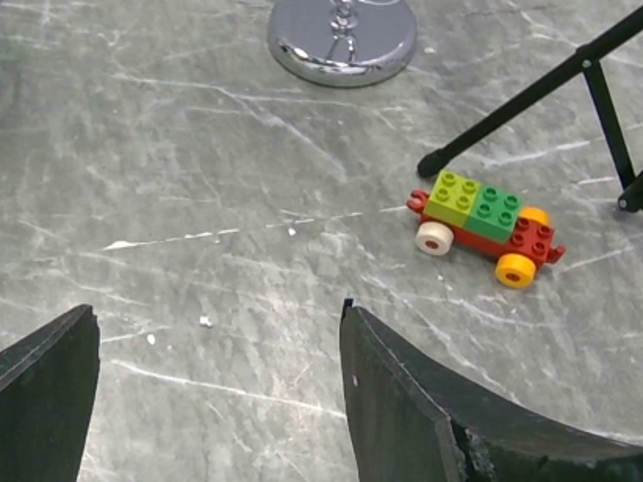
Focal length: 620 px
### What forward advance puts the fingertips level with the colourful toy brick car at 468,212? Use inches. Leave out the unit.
9.0

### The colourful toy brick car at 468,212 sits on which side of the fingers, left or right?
right

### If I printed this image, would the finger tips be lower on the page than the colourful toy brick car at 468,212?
yes

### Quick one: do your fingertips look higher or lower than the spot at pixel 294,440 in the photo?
higher

